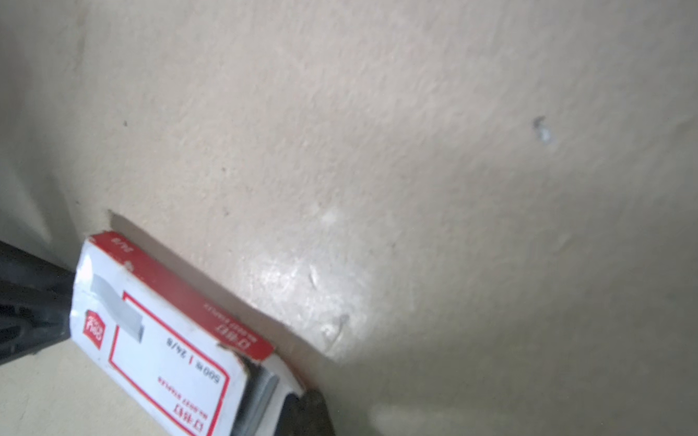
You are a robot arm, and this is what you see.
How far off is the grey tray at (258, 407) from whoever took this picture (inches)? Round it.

4 inches.

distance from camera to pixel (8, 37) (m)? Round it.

0.12 metres.

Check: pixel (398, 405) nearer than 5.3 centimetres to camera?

No.

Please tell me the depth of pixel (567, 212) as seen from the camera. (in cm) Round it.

7 centimetres.

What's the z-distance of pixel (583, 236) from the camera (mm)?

73 millimetres.

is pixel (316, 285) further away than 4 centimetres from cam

Yes.

